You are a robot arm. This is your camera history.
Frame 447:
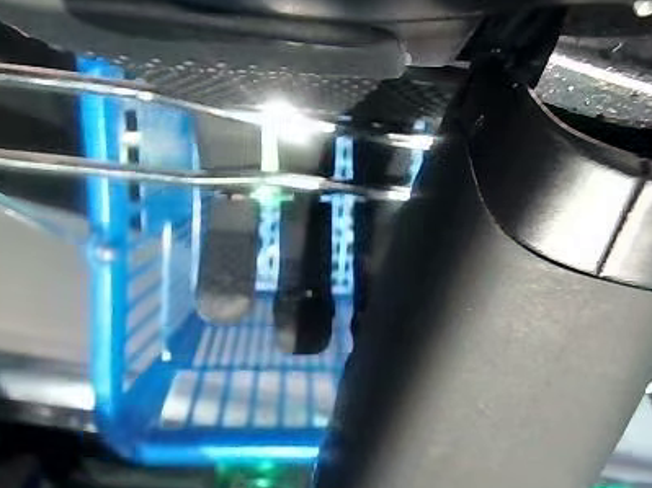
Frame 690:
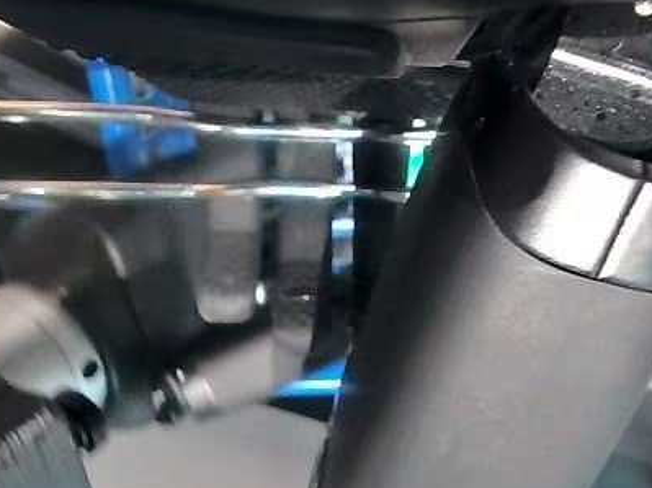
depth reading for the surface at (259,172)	15.6 cm
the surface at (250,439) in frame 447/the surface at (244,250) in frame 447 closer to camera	the surface at (244,250) in frame 447
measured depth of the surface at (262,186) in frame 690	15.6 cm
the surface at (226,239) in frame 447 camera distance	16.2 cm
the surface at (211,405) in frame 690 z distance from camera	17.7 cm
